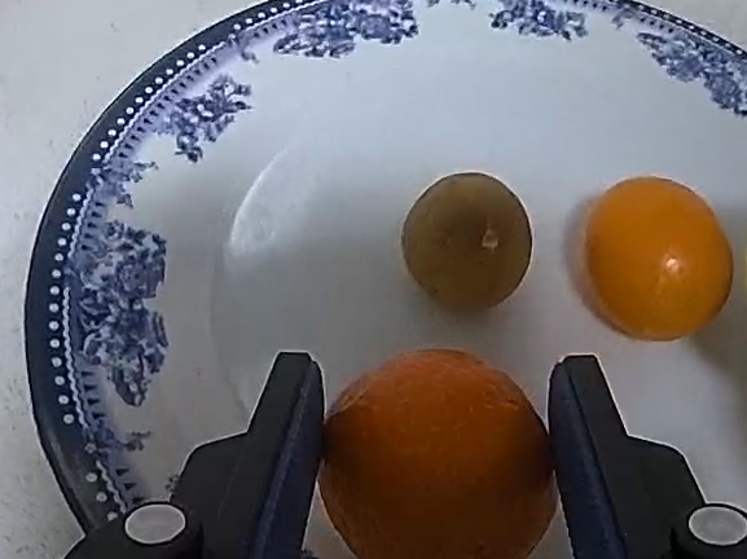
Which of the brown kiwi-like fruit near column 468, row 258 or the small orange near column 655, row 258 could be slid right, as the camera sees it, without getting any closer to the other?
Answer: the small orange
In the camera image, the brown kiwi-like fruit near column 468, row 258 is present on which side of the small orange near column 655, row 258: right or left?
Answer: left
